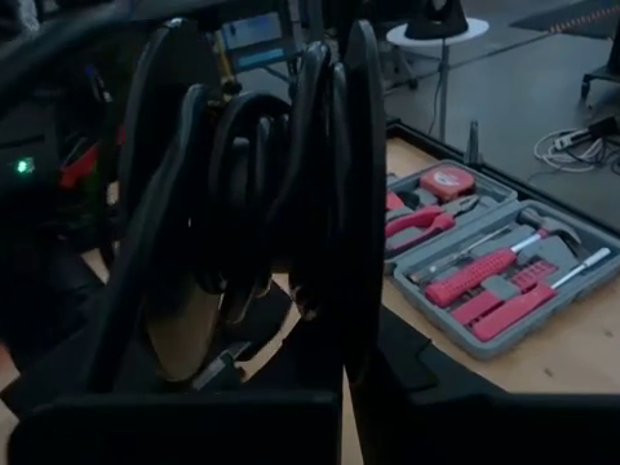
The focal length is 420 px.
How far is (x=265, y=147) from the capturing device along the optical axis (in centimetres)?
9.1

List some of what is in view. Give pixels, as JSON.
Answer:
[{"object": "cable", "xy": [277, 194]}]

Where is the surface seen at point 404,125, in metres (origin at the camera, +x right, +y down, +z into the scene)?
(0.157, -0.177, 0.698)

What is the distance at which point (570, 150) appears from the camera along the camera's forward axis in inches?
82.90

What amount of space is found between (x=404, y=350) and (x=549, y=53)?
397.7 centimetres

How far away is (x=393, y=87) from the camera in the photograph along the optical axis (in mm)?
3146

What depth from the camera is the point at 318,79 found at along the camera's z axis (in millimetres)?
87

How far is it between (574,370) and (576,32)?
165.22 inches

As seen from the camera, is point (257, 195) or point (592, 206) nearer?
point (257, 195)

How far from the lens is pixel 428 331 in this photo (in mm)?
388

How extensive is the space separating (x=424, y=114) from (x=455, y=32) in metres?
1.053

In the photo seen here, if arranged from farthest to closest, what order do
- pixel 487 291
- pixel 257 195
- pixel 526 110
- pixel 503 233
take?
pixel 526 110 > pixel 503 233 > pixel 487 291 > pixel 257 195

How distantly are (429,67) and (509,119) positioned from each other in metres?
1.087

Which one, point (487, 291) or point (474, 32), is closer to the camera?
point (487, 291)

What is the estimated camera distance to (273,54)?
10.184 ft

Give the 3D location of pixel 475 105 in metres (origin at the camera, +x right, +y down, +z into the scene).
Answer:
(1.074, -0.824, 2.725)

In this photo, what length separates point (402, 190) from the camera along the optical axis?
553 millimetres

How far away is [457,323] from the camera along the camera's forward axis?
361 mm
